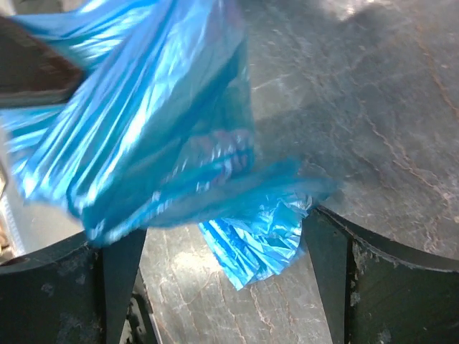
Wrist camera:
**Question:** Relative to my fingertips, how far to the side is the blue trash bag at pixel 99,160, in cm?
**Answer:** 3.7 centimetres to the left

